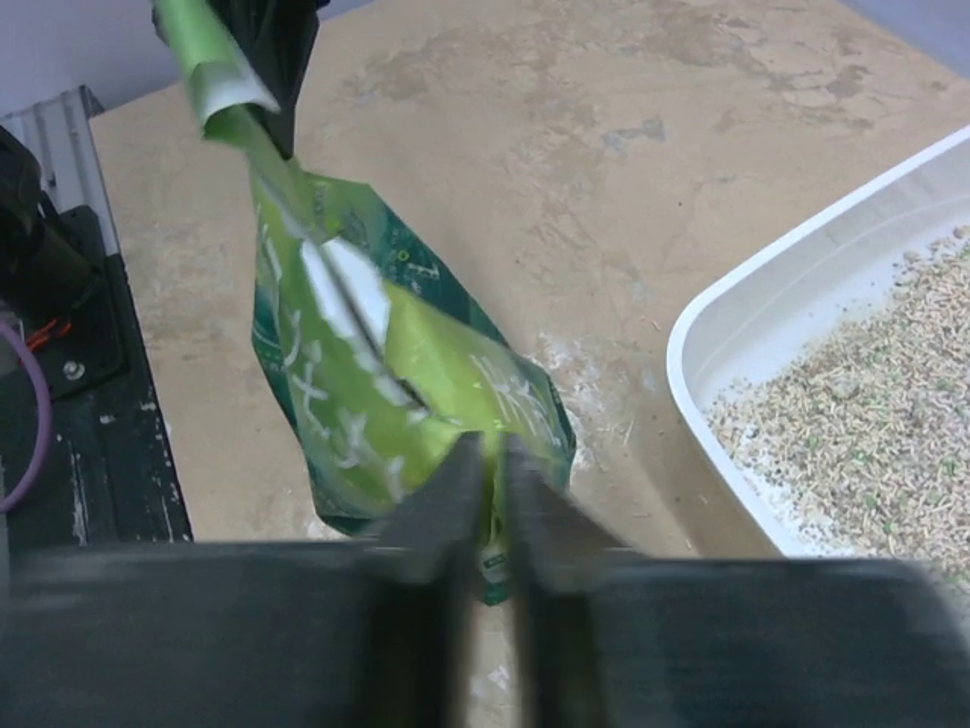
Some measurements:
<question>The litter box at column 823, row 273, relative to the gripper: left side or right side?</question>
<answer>right</answer>
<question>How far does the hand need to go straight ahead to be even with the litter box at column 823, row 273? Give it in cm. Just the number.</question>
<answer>21.8</answer>
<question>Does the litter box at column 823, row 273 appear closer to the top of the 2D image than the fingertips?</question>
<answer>yes</answer>
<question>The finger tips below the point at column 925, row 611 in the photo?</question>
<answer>no</answer>
